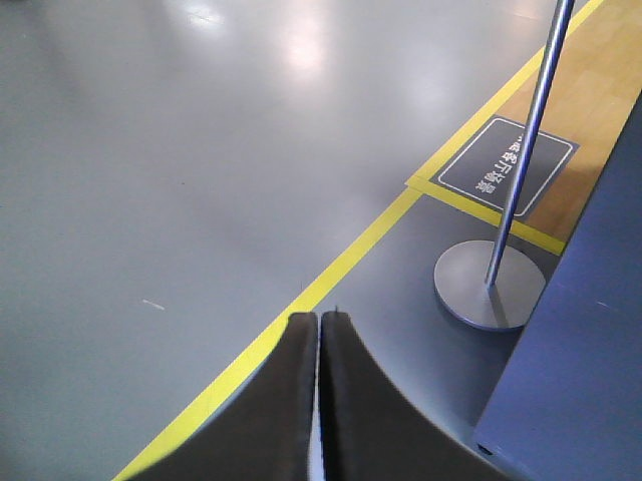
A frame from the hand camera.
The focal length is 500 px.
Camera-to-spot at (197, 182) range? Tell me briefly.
Somewhere near 160 cm.
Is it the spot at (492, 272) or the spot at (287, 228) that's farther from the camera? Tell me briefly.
The spot at (287, 228), I'd say.
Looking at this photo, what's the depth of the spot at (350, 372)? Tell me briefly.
Looks like 9 cm.
